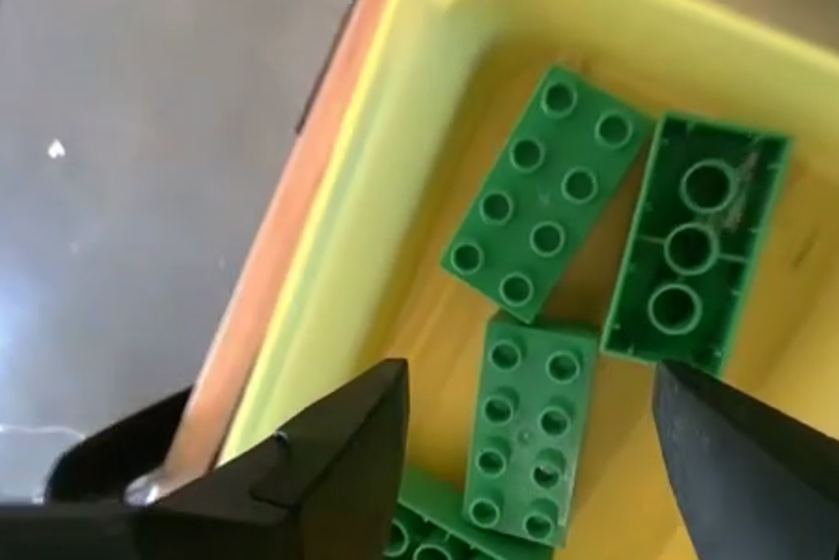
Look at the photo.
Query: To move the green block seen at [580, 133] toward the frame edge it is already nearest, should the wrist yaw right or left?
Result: Left.
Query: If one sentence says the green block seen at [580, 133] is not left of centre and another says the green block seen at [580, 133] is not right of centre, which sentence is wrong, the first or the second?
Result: The second.
